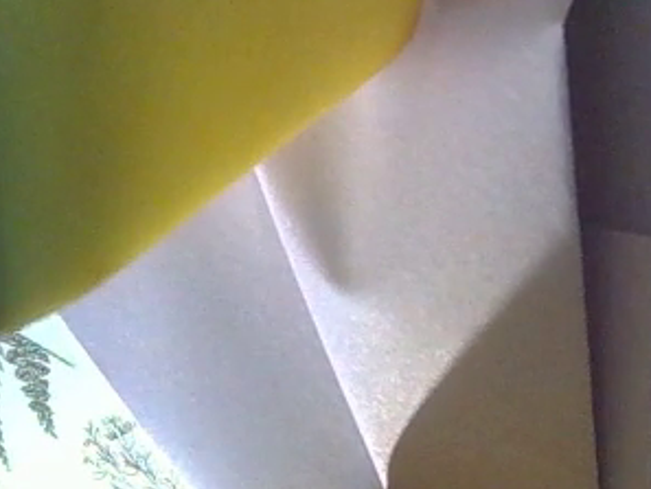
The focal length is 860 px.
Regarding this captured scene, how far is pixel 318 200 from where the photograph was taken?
0.08 metres

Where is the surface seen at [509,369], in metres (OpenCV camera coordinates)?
(0.017, 0.011, 0.077)

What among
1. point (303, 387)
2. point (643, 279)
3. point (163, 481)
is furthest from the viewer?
point (163, 481)

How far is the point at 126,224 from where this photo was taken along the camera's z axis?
1.80 inches

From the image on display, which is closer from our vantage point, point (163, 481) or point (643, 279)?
point (643, 279)

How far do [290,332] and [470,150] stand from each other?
3.2cm

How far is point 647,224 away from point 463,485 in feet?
0.11

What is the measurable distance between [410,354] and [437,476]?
1.4 centimetres

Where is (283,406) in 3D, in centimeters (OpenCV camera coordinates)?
(-0.5, 1.8, 9.7)

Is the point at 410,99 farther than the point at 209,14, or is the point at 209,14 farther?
the point at 410,99

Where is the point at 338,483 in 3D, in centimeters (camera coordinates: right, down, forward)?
(0.2, 2.7, 9.6)

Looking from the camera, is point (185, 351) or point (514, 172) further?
point (185, 351)

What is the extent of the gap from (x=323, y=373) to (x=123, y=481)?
4.9cm

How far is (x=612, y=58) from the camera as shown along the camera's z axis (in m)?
0.06

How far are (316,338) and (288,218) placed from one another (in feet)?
0.04

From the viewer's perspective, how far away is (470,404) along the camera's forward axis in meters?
0.08

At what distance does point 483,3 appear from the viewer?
0.220 ft

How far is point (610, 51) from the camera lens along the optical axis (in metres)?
0.06

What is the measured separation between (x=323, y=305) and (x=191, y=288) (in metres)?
0.02

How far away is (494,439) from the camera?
8.1 cm

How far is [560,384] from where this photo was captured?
75mm

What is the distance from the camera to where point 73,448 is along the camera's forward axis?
13.3cm

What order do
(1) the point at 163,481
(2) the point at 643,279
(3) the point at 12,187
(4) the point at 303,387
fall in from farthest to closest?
1. (1) the point at 163,481
2. (4) the point at 303,387
3. (2) the point at 643,279
4. (3) the point at 12,187
